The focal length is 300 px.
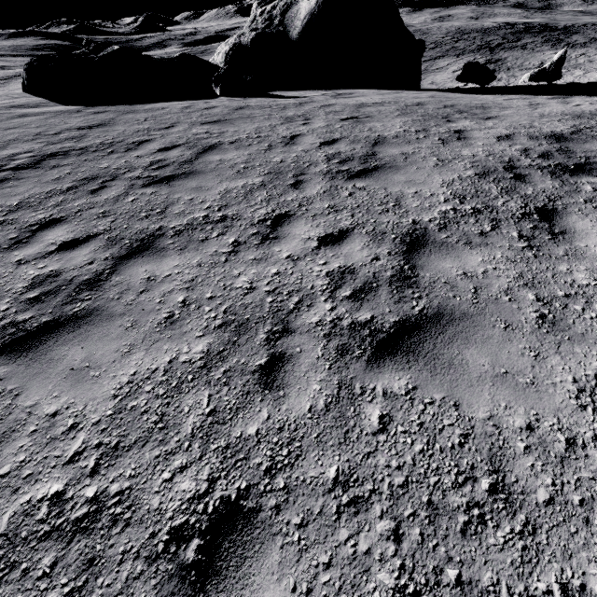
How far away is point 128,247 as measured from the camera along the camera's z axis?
4.61 meters

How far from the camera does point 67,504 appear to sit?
2238 mm

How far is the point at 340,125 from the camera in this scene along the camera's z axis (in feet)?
27.6

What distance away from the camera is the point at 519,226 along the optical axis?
4.39 m

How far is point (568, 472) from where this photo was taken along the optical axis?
2168mm

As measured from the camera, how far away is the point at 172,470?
2.35 m

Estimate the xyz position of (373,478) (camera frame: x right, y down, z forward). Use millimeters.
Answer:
(560, 1339, 2227)

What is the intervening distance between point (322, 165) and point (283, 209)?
1952mm

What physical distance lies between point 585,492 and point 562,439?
0.36m

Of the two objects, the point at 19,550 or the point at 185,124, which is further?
the point at 185,124

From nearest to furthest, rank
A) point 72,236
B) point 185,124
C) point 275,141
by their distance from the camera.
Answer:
1. point 72,236
2. point 275,141
3. point 185,124

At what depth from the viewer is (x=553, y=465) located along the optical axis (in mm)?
2203

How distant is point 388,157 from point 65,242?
635 cm

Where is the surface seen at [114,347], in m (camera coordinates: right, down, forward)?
(-2.01, 0.53, 3.25)

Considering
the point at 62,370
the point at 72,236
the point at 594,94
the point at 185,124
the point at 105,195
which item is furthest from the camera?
the point at 594,94

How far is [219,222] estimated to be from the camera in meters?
4.99

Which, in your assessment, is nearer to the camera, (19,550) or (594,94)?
(19,550)

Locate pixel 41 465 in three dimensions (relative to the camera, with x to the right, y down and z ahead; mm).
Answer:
(-2107, 1365, 2447)

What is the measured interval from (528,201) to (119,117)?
12.2 m

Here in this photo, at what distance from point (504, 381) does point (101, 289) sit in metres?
4.72

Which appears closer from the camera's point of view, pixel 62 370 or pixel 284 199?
pixel 62 370

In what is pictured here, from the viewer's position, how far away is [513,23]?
5541 centimetres

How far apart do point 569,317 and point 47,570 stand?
16.2 ft
